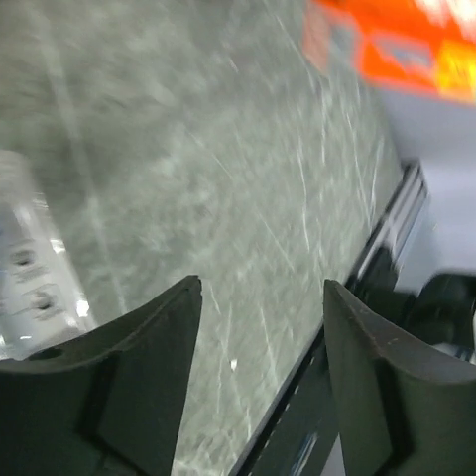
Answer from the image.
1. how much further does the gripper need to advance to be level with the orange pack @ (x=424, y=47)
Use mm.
95 mm.
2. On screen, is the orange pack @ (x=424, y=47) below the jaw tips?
No.
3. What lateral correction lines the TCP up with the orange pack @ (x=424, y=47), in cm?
Right by 7.0 cm.
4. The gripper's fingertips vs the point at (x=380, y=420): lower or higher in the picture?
Higher.
